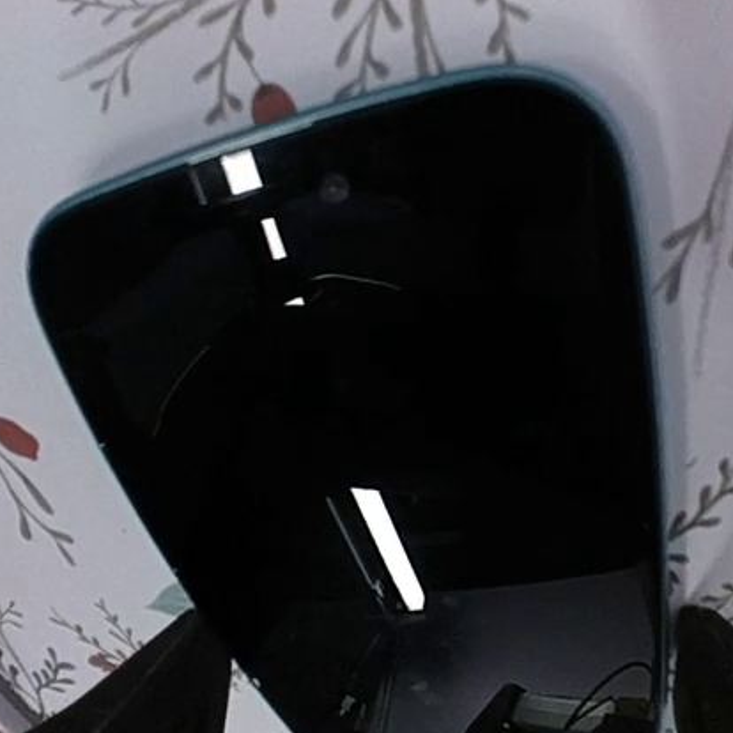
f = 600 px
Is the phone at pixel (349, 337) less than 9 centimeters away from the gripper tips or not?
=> yes
